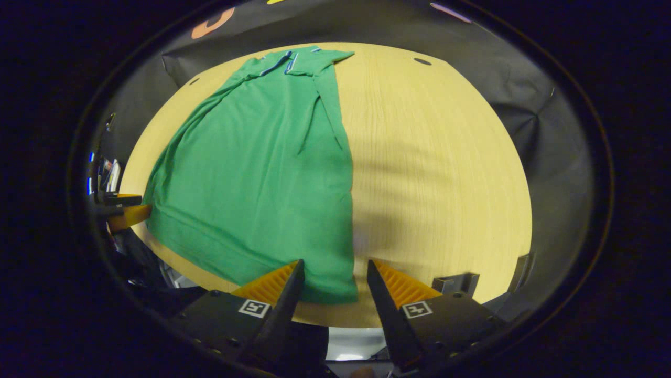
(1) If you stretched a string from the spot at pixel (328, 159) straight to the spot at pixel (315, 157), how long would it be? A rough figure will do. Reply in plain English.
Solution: My estimate is 13 millimeters.
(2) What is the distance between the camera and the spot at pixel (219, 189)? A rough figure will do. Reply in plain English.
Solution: I'd estimate 153 millimeters.
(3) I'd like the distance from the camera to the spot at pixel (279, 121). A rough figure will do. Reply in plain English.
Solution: About 184 millimeters from the camera.
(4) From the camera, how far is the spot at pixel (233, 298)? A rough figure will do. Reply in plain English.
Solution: It's roughly 62 millimeters from the lens.
